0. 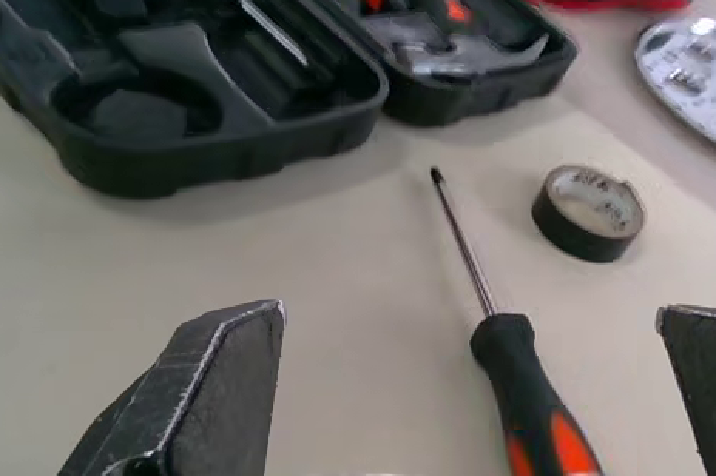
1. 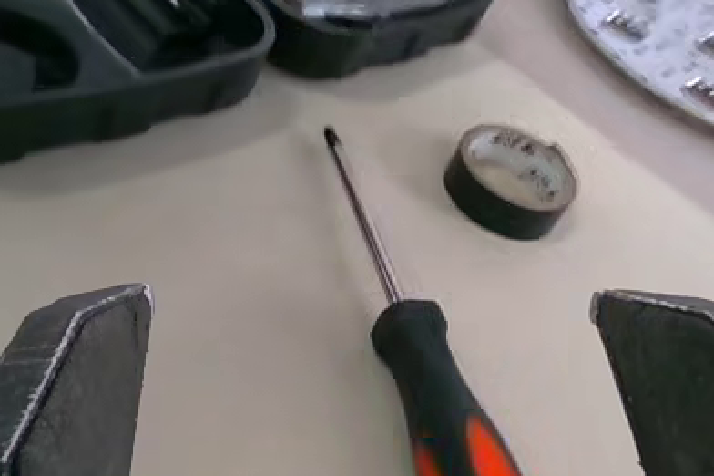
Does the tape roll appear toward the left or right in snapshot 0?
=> right
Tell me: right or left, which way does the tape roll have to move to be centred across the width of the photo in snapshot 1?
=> left
